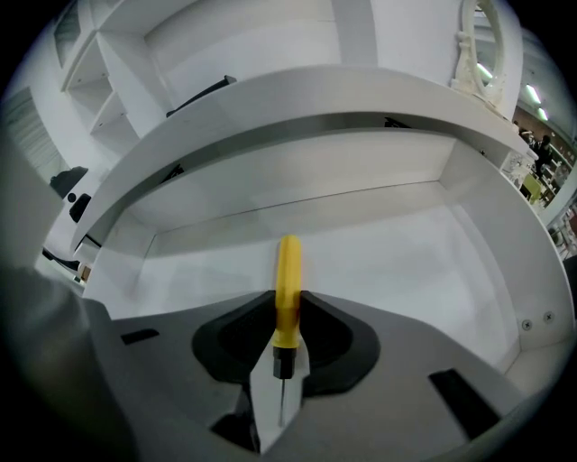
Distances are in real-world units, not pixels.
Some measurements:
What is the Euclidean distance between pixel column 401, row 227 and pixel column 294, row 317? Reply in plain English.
Between pixel column 401, row 227 and pixel column 294, row 317, the distance is 14.7 centimetres.
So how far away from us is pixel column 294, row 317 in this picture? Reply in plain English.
The camera is separated from pixel column 294, row 317 by 10.0 centimetres.
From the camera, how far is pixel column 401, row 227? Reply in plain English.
Looking through the camera, pixel column 401, row 227 is about 13.0 centimetres away.
